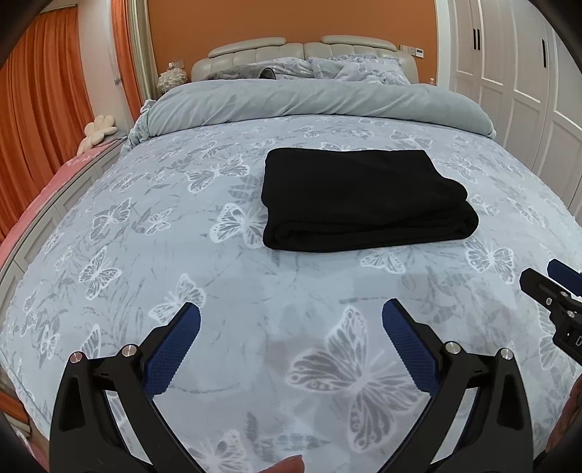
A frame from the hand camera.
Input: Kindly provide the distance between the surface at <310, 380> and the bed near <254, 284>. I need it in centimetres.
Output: 12.2
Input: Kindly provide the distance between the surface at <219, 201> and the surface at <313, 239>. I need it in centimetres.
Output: 20.3
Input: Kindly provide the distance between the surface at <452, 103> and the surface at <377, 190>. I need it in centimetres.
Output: 84.7
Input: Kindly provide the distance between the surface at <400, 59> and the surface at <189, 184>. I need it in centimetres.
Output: 188.9
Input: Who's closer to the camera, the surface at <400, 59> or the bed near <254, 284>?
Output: bed near <254, 284>
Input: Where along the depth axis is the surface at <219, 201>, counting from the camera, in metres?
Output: 0.378
